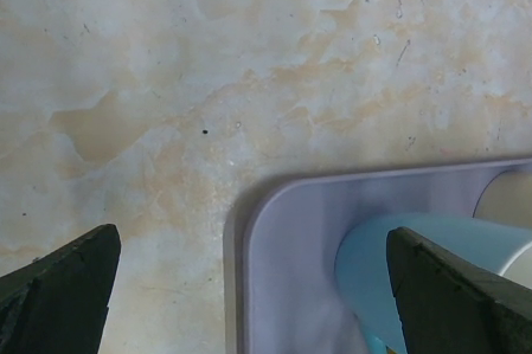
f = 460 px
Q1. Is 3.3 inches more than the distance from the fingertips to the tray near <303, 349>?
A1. no

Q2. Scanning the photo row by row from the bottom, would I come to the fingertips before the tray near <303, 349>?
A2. no

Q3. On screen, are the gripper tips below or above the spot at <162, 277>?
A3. above

